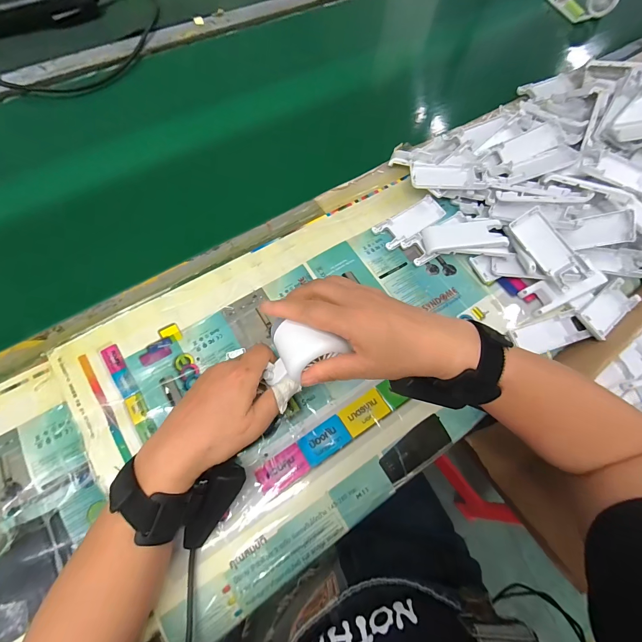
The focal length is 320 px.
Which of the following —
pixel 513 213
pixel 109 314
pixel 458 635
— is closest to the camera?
pixel 458 635

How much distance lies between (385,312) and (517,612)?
3.927 feet

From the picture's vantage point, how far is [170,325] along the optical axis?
14.64 inches

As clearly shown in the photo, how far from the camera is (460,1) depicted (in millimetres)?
898

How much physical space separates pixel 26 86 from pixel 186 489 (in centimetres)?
66.8

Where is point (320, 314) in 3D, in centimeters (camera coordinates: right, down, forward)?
(0.0, -0.5, 24.6)

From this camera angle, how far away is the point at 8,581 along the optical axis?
281mm

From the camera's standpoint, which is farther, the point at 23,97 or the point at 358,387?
the point at 23,97

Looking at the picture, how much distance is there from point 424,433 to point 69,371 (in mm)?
387

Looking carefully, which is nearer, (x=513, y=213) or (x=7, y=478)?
(x=7, y=478)

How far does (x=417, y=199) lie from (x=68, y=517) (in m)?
0.54

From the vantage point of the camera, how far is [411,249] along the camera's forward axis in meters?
0.43

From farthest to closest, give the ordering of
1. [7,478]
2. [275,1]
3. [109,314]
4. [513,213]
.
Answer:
[275,1], [513,213], [109,314], [7,478]

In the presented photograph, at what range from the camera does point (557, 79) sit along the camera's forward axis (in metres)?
0.58

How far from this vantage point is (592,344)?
382mm

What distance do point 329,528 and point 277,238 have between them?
0.33 m

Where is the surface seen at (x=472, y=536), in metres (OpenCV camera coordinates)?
(0.486, 0.690, 1.030)

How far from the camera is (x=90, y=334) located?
0.36 metres

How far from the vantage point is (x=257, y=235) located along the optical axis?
42.5cm

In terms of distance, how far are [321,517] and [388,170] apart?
0.46 meters

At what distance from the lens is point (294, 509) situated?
0.32m

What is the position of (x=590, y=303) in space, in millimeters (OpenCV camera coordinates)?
(341, -22, 406)

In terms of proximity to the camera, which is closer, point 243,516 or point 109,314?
point 243,516
